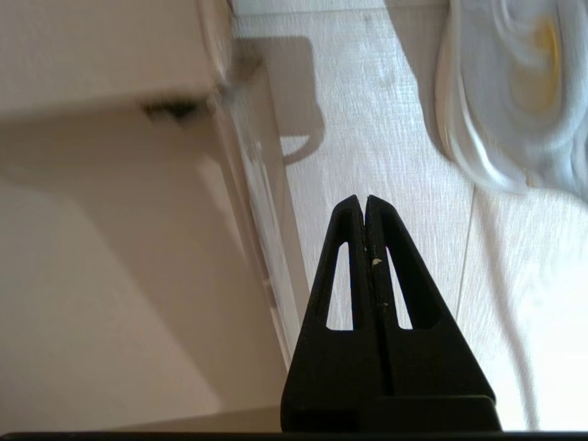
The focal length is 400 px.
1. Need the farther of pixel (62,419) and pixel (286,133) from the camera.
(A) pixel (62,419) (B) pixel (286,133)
A
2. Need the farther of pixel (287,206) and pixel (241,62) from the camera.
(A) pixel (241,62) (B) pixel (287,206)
B
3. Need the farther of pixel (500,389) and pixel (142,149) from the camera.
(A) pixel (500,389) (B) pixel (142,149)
A
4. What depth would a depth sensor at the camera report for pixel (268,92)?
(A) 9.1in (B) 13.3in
A
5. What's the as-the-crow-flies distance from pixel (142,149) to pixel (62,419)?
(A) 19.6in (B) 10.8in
B
